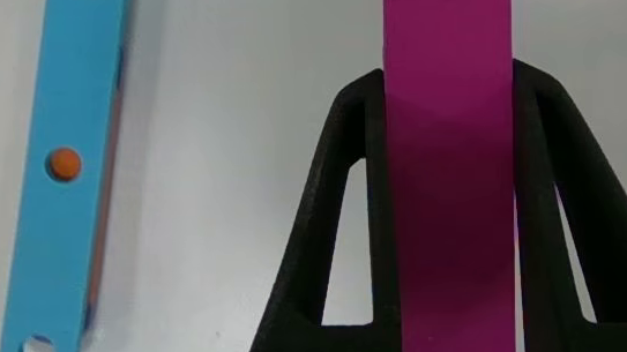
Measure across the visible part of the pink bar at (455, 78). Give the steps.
Physical size ≈ 2.1 cm
Edge pixels: (385, 80), (513, 77)
Size in the image = √((513 - 385)² + (80 - 77)²) = 128 px
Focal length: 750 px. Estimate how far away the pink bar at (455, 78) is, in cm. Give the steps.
Distance = focal length · physical size / size in the image = 750 · 2.1 / 128 = 12.3 cm
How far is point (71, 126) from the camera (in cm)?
19.7
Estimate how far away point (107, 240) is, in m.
0.211
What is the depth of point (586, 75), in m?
0.218
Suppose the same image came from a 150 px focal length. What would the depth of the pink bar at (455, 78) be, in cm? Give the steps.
Distance = focal length · physical size / size in the image = 150 · 2.1 / 128 = 2.5 cm
